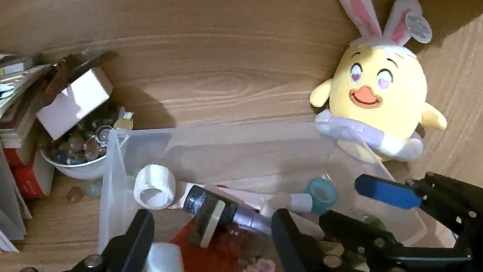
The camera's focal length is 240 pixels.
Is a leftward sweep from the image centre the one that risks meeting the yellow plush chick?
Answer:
No.
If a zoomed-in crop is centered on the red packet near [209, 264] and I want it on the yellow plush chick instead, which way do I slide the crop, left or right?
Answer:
Right.
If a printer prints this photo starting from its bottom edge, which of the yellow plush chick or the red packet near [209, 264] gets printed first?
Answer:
The red packet.
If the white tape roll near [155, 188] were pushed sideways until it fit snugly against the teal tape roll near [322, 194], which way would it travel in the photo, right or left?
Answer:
Right.
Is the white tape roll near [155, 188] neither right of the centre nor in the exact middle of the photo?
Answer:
Yes.
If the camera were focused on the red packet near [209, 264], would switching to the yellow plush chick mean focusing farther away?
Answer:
Yes.
